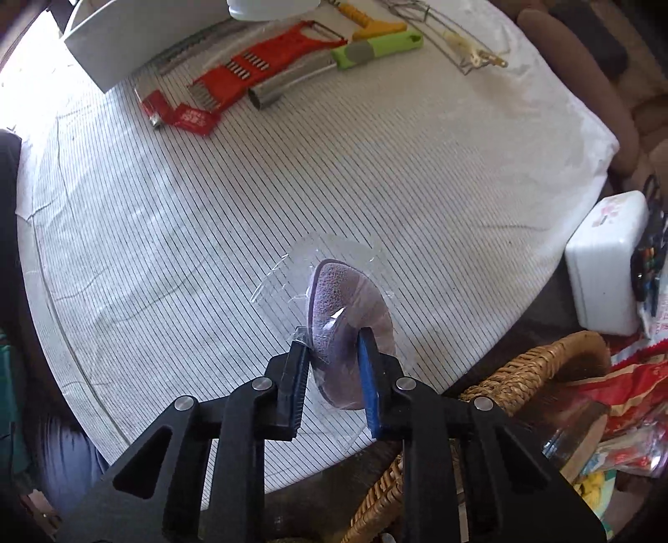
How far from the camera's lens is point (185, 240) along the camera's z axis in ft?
0.58

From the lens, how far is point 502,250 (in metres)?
0.20

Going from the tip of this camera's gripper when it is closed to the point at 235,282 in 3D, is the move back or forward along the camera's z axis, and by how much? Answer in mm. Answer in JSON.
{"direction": "forward", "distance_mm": 50}

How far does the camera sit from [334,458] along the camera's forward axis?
180 mm

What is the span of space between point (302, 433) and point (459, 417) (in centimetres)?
16.1

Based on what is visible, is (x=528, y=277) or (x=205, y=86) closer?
(x=205, y=86)

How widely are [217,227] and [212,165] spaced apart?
0.05 meters

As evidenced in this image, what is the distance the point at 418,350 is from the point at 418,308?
34mm

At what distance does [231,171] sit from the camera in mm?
181

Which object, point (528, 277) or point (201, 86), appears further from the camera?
point (528, 277)

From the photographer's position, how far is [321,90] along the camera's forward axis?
19.0 centimetres

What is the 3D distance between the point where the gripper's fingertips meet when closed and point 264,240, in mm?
92

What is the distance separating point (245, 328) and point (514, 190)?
280 millimetres

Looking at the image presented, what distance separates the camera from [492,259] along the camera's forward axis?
20.0 cm

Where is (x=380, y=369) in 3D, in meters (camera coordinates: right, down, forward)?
(0.017, 0.035, 0.084)

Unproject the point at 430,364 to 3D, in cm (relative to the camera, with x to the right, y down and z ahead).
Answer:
(8.0, 7.8, 19.0)

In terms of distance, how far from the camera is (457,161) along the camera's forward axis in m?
0.20

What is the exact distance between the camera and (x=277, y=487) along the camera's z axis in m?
0.17

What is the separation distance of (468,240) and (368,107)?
0.474 feet

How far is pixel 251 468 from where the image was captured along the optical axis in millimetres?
43

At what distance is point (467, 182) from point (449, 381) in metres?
0.18

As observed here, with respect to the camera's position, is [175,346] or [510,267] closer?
[175,346]

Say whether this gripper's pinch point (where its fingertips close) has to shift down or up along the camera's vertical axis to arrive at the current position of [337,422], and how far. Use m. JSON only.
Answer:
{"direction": "down", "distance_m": 0.087}

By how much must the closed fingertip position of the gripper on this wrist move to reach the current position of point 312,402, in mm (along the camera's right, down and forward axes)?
(-16, 67, 50)

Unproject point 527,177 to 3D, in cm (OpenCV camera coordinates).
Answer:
(21.2, -9.9, 20.8)
